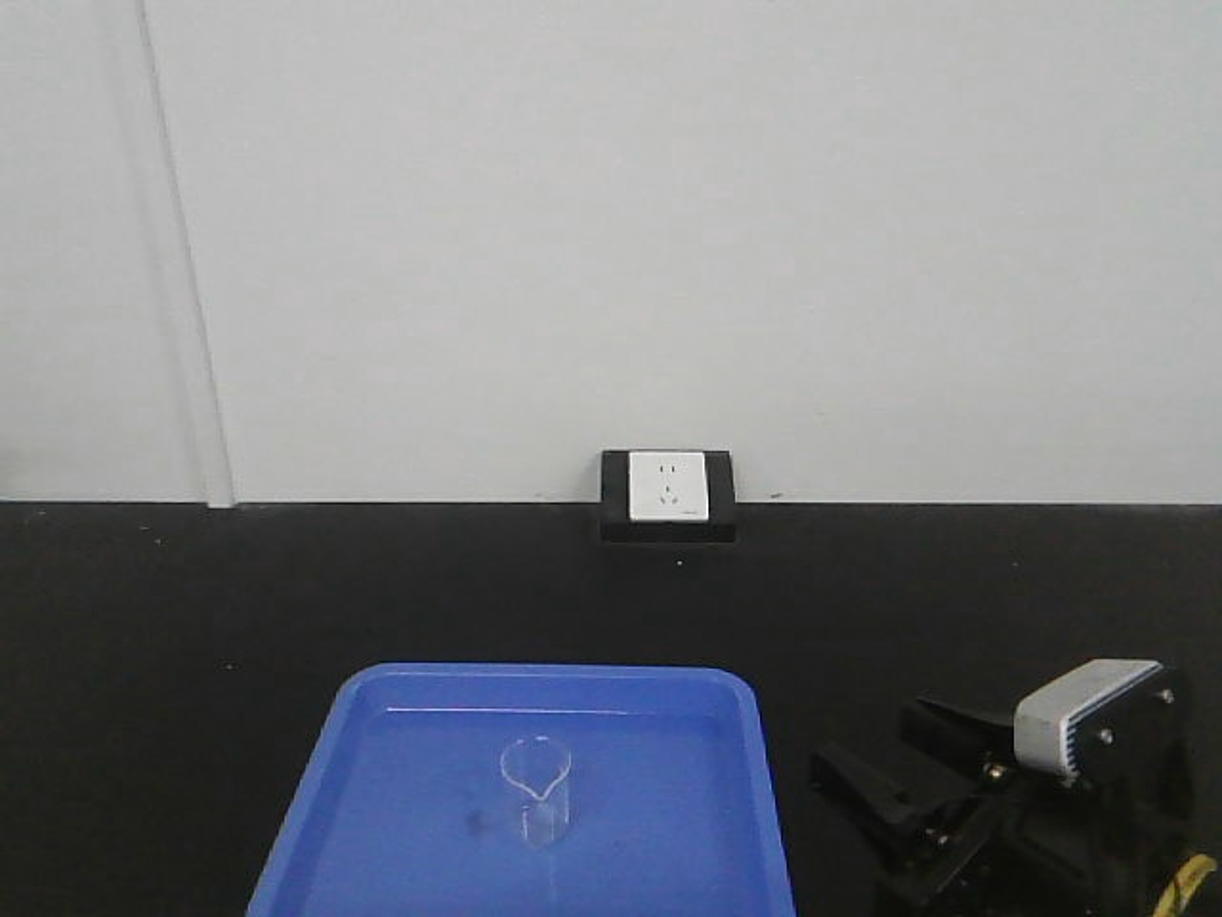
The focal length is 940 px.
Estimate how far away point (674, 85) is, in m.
0.91
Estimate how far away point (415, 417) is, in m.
1.05
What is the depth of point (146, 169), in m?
0.93
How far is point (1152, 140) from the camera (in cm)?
92.2
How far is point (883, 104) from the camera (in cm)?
91.9
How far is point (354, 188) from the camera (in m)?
0.94
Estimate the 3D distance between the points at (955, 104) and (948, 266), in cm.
16.2
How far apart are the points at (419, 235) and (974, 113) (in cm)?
56.1
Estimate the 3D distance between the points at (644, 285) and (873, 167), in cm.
25.6
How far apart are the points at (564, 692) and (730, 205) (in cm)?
51.0
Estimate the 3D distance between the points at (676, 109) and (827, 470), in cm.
42.8
